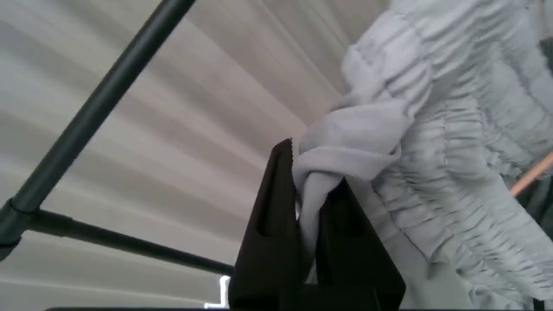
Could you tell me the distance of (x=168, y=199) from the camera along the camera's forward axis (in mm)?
1090

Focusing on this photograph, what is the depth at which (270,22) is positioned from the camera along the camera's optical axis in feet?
3.30

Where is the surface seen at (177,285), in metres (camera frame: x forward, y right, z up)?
(1.321, -0.453, -0.599)

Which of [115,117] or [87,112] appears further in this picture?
[115,117]

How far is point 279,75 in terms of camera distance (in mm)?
1120

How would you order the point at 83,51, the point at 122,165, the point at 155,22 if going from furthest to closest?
the point at 122,165
the point at 83,51
the point at 155,22

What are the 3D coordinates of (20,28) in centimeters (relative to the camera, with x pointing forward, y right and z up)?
(66.9, -60.6, 31.3)

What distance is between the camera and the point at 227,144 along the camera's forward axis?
1.14 meters

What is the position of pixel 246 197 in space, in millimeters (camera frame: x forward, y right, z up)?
(1315, -126, -183)

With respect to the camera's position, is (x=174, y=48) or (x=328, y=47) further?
(x=328, y=47)

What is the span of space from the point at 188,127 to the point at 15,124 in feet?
1.53

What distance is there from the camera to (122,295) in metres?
1.16

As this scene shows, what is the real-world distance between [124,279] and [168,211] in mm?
341

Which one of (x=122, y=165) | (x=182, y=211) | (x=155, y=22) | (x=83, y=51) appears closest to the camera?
(x=155, y=22)

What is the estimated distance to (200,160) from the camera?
109.7 centimetres

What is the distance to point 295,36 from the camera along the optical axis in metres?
1.08

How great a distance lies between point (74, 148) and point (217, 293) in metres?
1.40

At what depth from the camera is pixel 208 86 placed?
3.237 feet

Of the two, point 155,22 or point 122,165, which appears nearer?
point 155,22

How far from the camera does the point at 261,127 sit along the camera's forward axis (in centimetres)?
119.0

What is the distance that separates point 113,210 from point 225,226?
19.64 inches

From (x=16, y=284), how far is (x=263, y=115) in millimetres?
1017

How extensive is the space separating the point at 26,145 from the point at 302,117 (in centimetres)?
97.1
